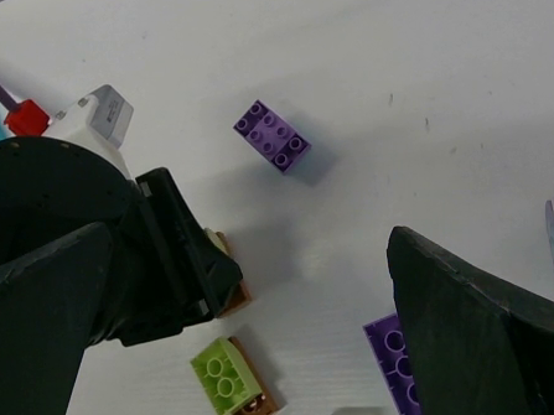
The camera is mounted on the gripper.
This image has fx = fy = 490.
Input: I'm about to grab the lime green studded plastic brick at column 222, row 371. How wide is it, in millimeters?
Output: 36mm
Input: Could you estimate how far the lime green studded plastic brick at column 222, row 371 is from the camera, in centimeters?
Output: 35.1cm
